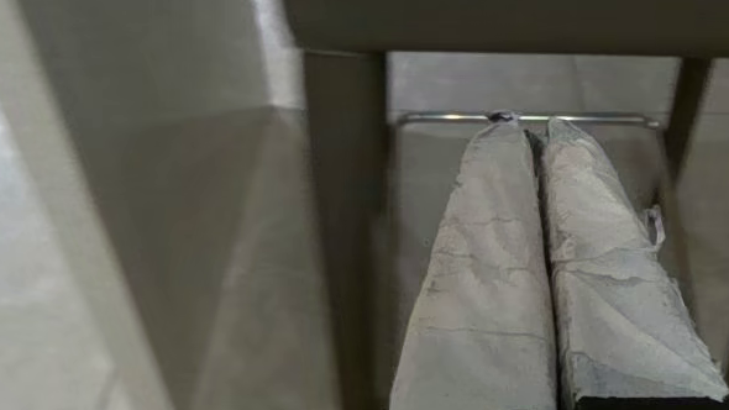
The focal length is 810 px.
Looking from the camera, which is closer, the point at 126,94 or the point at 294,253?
the point at 126,94

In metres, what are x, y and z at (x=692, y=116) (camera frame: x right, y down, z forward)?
(0.405, -0.109, 0.944)

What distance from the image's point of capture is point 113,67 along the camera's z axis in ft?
2.25

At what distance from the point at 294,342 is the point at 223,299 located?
0.376ft

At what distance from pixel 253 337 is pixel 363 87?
22.16 inches

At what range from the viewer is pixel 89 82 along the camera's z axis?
0.65 metres

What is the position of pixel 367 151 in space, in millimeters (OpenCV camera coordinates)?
(4, -34, 514)

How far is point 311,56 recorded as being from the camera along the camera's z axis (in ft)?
1.53

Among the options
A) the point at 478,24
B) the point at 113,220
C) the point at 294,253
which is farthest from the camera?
the point at 294,253

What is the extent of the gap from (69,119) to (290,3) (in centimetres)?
24.7

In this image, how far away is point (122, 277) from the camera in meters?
0.71

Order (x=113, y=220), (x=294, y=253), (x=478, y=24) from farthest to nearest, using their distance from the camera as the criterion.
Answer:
1. (x=294, y=253)
2. (x=113, y=220)
3. (x=478, y=24)

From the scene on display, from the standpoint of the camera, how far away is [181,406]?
2.847 feet

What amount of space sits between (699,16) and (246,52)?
2.668 ft

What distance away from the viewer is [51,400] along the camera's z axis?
3.074 ft

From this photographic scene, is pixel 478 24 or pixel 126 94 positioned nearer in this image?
pixel 478 24

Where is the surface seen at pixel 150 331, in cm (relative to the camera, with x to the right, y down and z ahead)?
(-19.6, 11.8, 77.5)

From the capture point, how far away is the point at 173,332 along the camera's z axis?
2.777ft

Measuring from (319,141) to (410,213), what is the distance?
0.60 m

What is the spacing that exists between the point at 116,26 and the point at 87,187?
0.484ft

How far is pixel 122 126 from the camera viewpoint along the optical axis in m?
0.71

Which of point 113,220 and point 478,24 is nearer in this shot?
point 478,24

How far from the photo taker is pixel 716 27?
422 millimetres
